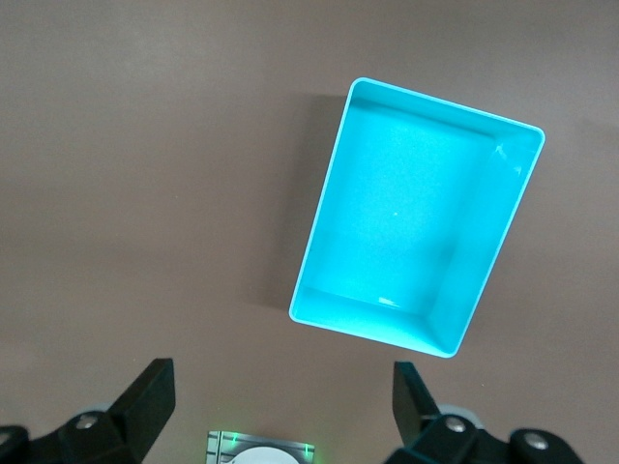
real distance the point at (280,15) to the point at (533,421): 78.3 centimeters
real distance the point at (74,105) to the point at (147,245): 22.3 centimeters
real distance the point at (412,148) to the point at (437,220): 11.6 centimeters
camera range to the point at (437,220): 56.6 centimeters
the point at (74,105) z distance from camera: 52.9 centimeters
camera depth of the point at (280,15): 49.6 centimeters
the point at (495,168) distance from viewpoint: 51.3 centimeters
